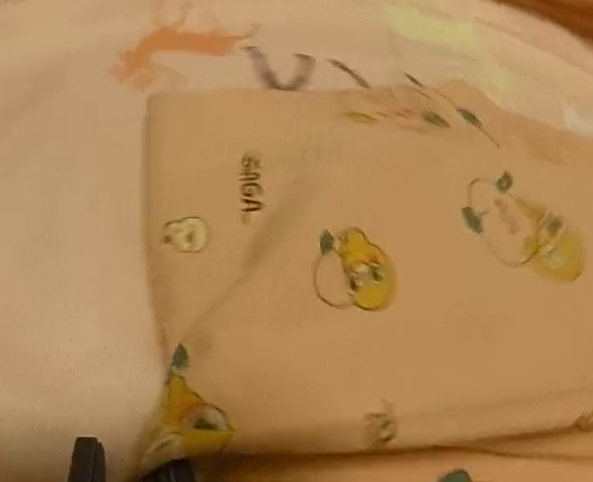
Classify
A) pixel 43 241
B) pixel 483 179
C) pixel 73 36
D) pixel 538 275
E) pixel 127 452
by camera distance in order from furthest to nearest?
pixel 73 36 → pixel 483 179 → pixel 538 275 → pixel 43 241 → pixel 127 452

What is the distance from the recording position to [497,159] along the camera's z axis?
0.208 metres

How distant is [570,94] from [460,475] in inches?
9.49

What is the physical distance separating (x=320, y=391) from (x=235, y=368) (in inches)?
0.83

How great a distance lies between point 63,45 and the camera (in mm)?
222

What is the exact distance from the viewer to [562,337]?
0.523 ft

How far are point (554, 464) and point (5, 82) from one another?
0.235 metres

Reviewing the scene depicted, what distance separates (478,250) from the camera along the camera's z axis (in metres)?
0.173

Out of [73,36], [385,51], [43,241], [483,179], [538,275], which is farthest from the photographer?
[385,51]

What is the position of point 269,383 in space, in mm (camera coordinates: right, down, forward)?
(-6, 33, 127)

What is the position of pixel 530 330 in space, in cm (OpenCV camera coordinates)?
(7.3, 2.4, 15.8)

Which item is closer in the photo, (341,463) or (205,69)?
(341,463)

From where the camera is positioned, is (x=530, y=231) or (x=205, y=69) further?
(x=205, y=69)

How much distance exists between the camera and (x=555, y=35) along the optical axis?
0.334 m

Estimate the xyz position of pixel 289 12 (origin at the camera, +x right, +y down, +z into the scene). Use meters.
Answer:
(0.003, -0.118, 0.273)

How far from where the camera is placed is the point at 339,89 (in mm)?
234

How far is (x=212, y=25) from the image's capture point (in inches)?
9.96

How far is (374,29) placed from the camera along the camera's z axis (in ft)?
0.909

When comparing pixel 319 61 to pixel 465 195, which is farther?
pixel 319 61

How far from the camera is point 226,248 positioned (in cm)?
15.4

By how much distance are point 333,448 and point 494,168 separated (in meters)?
0.129

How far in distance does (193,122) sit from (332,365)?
10.2 centimetres

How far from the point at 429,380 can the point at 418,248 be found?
0.044 metres
